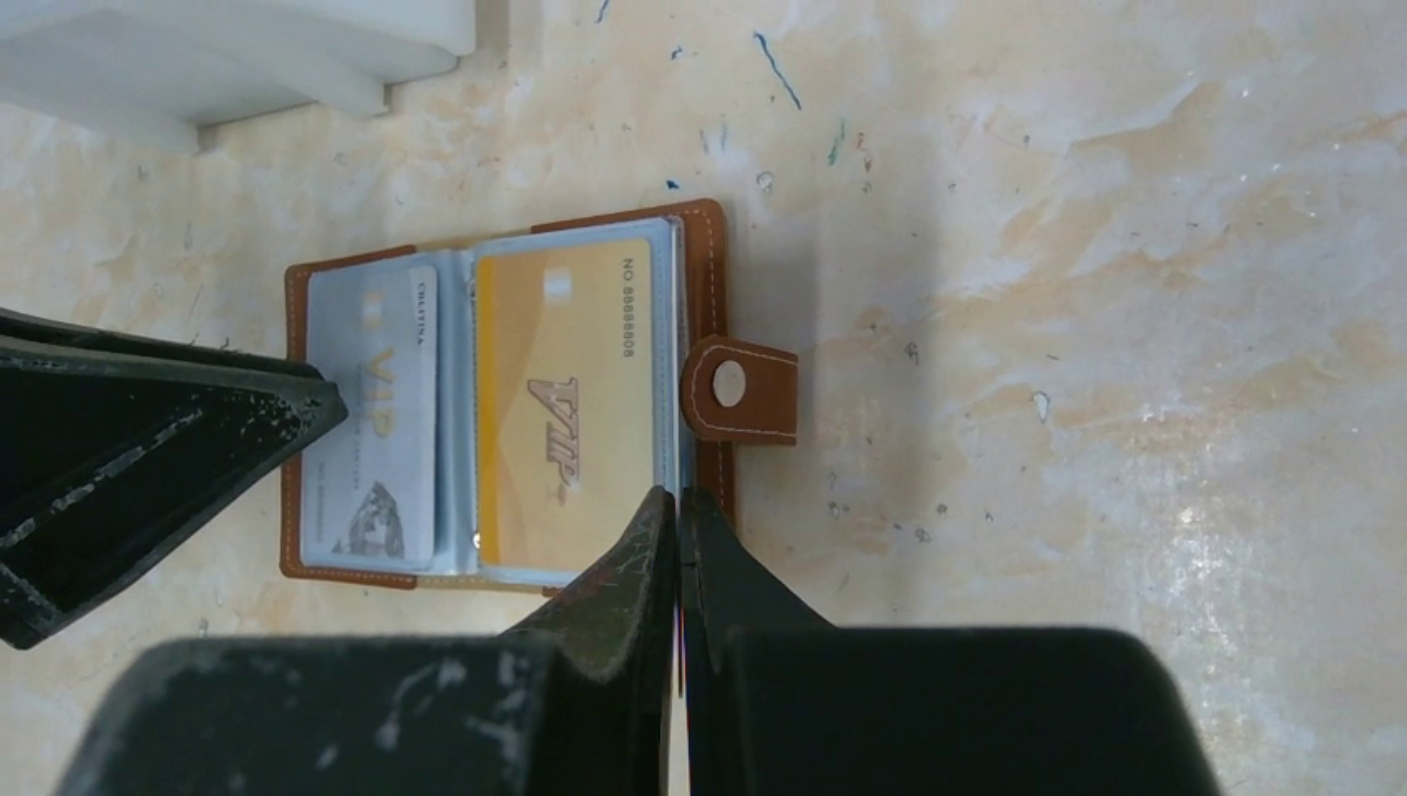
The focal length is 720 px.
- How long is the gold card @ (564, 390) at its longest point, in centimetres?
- about 8.4 cm
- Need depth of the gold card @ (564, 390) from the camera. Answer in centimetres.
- about 18.5 cm
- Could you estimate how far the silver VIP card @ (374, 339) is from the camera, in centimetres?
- about 21.4 cm
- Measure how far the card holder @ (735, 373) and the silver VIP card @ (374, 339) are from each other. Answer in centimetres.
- about 11.9 cm
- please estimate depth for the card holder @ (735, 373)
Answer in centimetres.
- about 15.9 cm
